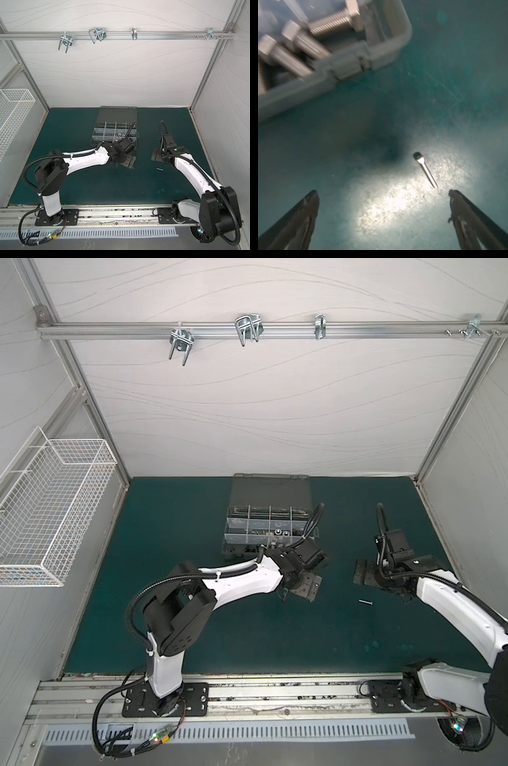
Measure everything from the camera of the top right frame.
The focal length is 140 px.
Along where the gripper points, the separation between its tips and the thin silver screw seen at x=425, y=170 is 2 inches.
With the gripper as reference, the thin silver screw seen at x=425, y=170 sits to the right.
